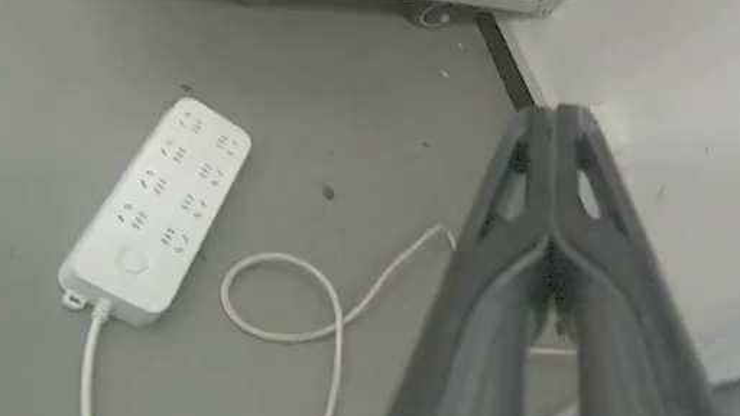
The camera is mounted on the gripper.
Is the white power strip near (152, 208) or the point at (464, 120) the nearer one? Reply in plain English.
Going with the white power strip near (152, 208).
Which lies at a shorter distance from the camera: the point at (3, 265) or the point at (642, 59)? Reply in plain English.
The point at (3, 265) sits closer.
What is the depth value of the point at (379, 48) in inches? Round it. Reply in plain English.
44 inches or so.
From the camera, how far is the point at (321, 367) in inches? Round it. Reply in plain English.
Estimated at 32 inches.
